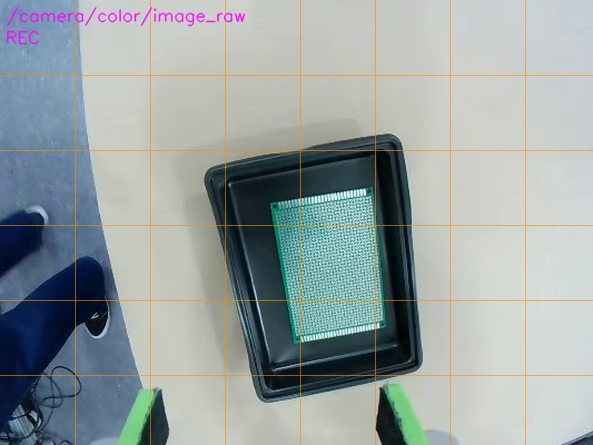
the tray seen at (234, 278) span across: 13 cm.
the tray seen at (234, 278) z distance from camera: 28 cm.
